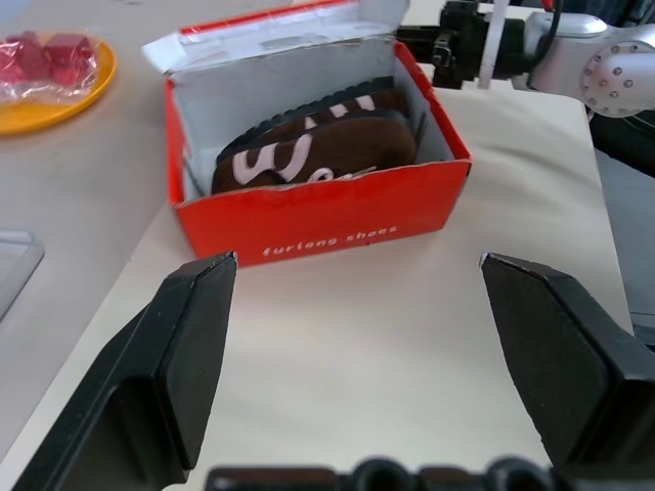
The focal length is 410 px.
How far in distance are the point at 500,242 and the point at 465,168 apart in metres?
0.073

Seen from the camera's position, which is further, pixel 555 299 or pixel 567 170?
pixel 567 170

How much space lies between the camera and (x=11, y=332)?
0.905ft

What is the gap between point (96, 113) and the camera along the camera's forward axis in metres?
0.428

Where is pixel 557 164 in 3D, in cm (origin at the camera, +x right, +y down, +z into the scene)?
(20.5, -7.4, 35.6)

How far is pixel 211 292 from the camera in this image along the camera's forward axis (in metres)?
0.080

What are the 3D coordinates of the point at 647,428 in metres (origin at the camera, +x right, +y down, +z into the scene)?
(0.047, 0.027, 0.059)

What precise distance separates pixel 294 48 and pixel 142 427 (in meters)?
0.324

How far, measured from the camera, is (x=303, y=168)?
29.0cm

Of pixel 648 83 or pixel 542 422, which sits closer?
pixel 542 422

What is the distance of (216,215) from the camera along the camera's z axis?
0.249 meters

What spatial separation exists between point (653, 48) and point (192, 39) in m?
0.335

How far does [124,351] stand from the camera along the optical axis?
0.063 meters

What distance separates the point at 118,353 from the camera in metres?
0.063

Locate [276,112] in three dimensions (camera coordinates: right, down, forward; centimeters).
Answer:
(-4.4, -11.8, 35.1)

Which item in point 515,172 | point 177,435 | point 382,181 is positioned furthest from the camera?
point 515,172

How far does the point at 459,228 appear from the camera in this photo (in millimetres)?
304

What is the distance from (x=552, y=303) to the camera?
0.240ft

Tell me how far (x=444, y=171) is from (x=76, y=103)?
0.399 metres

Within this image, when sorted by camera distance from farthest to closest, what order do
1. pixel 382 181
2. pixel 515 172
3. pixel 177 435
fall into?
1. pixel 515 172
2. pixel 382 181
3. pixel 177 435

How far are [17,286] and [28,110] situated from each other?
229mm

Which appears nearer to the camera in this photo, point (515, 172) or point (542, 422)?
point (542, 422)

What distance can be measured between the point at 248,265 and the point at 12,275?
0.181 meters
